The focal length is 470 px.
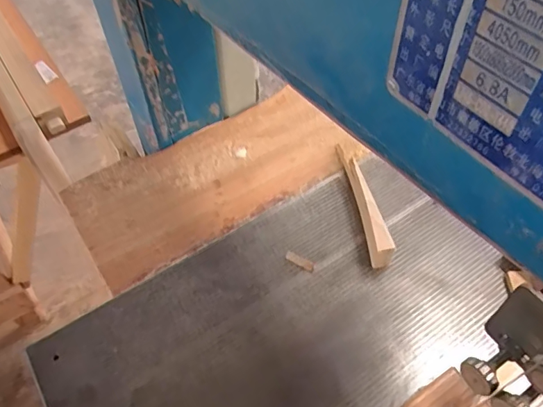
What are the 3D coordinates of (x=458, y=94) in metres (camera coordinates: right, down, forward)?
(0.071, -0.041, 0.178)

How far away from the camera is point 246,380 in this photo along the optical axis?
0.507m

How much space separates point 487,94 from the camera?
0.167 m

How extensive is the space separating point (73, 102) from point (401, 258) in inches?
25.76

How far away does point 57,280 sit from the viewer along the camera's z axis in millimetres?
1434

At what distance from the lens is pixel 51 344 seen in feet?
1.713

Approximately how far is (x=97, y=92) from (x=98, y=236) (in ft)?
4.546

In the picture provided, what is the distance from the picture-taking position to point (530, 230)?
0.180m

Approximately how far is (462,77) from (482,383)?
30.6cm

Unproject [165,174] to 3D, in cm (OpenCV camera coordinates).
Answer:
(-15.1, -4.1, 66.9)

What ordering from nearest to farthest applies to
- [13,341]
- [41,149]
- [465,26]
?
[465,26] < [41,149] < [13,341]

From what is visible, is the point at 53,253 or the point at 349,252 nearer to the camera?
the point at 349,252

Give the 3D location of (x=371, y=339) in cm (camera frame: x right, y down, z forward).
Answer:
(11.4, 15.4, 53.3)

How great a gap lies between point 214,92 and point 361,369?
424 millimetres

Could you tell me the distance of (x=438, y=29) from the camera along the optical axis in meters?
0.172

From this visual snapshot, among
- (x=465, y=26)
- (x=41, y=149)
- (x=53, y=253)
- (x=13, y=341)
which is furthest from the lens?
(x=53, y=253)

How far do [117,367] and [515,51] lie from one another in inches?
19.62

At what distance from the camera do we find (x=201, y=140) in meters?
0.710

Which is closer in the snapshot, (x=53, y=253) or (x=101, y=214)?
(x=101, y=214)

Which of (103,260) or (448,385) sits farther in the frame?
(103,260)

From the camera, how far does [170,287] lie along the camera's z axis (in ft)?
1.877

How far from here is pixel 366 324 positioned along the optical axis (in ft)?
1.783

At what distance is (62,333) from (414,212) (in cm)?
46.5
